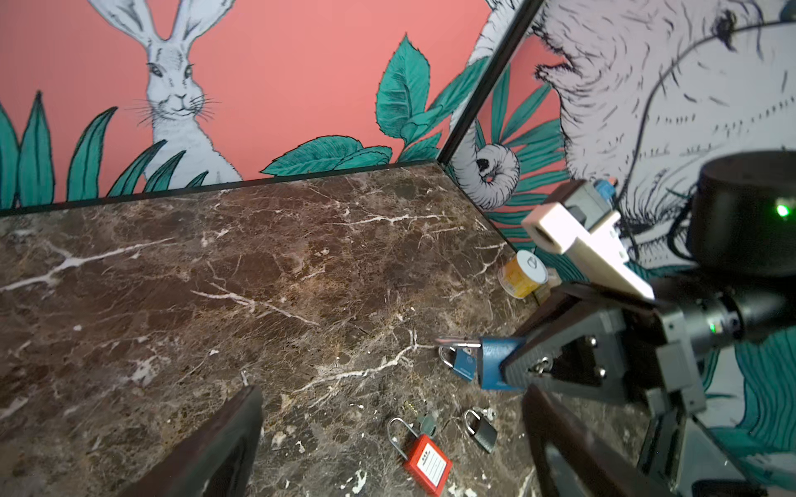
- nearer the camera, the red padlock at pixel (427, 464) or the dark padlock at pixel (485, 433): The red padlock
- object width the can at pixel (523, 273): 3.7 inches
